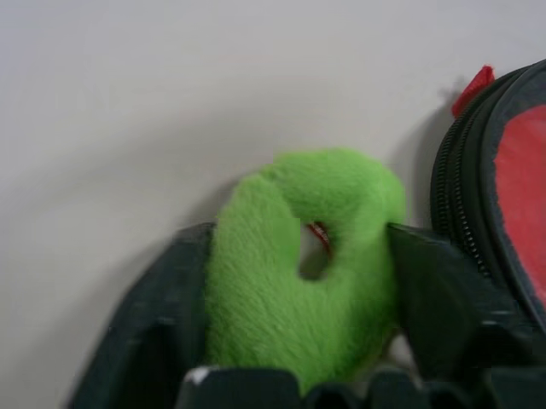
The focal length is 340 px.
<question>What's the camera depth reading for the spot at (x=485, y=93)?</question>
<answer>12.6 centimeters</answer>
<question>What's the camera depth reading for the spot at (x=322, y=282)?</question>
<answer>8.5 centimeters</answer>
<question>What's the camera depth reading for the spot at (x=120, y=262)?</question>
<answer>9.3 centimeters</answer>
<question>What's the camera depth reading for the spot at (x=516, y=83)?</question>
<answer>12.1 centimeters</answer>
<question>What's the camera depth reading for the spot at (x=538, y=304)?</question>
<answer>8.3 centimeters</answer>
<question>What's the camera depth reading for the spot at (x=527, y=99)?</question>
<answer>12.7 centimeters</answer>
<question>What's the distance to the spot at (x=409, y=324) from the camera position?</question>
<answer>8.3 centimeters</answer>
<question>Quick check: how far is the spot at (x=322, y=282) from the spot at (x=120, y=262)?</question>
<answer>5.6 centimeters</answer>
